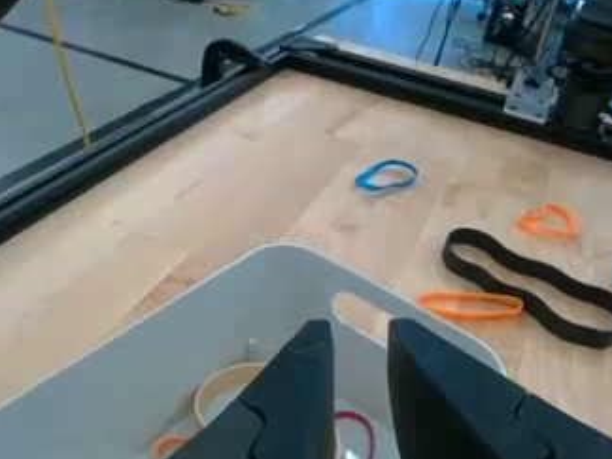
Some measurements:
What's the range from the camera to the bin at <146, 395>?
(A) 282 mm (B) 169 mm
(A) 282 mm

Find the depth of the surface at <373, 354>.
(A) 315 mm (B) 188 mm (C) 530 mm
(A) 315 mm

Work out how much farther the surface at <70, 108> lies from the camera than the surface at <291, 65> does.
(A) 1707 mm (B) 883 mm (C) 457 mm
(A) 1707 mm

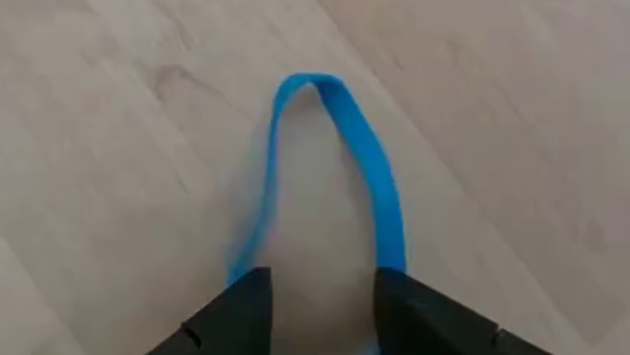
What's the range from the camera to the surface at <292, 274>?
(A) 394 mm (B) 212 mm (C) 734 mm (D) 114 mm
(D) 114 mm

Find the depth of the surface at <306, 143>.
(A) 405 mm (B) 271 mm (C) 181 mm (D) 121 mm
(D) 121 mm

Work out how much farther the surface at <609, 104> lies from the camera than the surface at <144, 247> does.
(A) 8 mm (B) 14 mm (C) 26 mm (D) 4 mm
(C) 26 mm

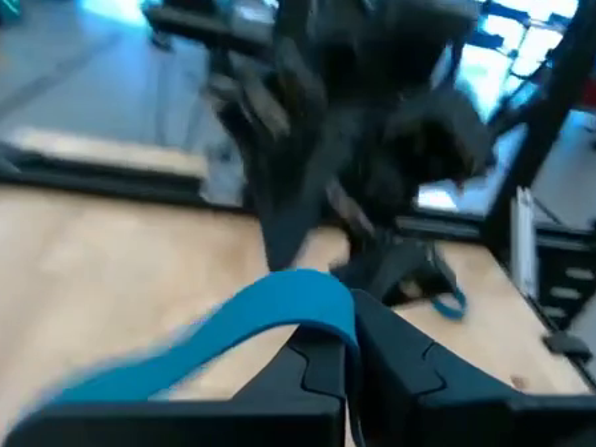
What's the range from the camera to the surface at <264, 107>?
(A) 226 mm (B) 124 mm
(A) 226 mm

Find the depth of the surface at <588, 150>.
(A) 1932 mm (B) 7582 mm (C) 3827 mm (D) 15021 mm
(C) 3827 mm

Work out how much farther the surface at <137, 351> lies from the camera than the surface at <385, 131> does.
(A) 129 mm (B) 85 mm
(A) 129 mm

